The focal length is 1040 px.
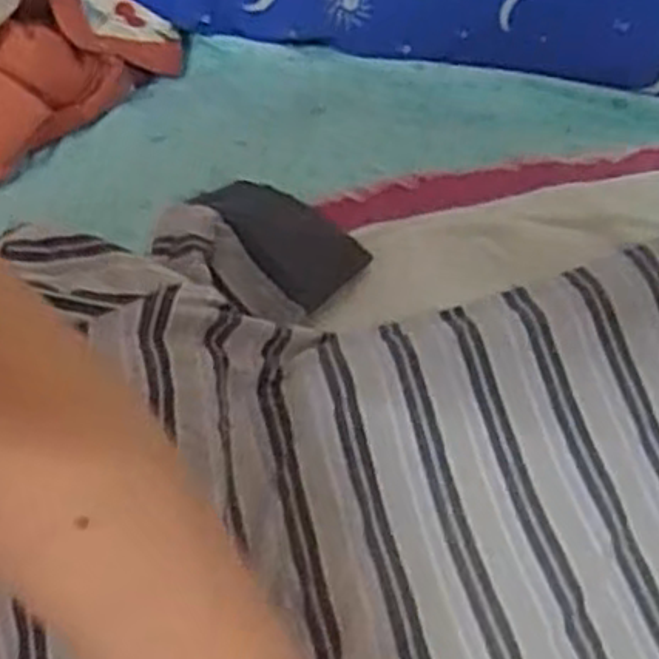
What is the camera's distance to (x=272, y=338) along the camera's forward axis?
1.718 feet

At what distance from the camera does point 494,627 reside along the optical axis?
0.436 meters

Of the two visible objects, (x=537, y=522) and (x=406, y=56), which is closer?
(x=537, y=522)

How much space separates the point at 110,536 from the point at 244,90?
51.9 cm

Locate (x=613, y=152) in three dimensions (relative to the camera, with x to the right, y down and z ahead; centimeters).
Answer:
(19.3, -12.1, 69.7)

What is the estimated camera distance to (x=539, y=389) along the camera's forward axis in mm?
514

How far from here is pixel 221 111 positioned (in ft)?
2.455

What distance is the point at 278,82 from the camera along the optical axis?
779 millimetres

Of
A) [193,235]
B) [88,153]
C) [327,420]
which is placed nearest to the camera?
[327,420]

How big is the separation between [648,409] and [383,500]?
140 mm

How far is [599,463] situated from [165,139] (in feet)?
1.270

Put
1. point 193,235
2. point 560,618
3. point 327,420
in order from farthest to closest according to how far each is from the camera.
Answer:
1. point 193,235
2. point 327,420
3. point 560,618

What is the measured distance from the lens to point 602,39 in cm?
73.0

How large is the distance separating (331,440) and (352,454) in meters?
0.012

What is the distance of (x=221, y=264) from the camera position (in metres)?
0.621

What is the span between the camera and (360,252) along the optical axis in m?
0.628

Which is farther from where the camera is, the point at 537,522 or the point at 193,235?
the point at 193,235

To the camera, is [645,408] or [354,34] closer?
[645,408]

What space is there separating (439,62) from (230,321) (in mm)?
357

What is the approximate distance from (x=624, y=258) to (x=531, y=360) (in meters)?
0.082

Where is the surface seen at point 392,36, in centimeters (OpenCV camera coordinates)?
(4.8, -22.1, 77.0)

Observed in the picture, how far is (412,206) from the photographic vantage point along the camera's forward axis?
649 mm

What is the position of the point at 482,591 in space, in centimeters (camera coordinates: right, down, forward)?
(6.5, 11.1, 44.8)
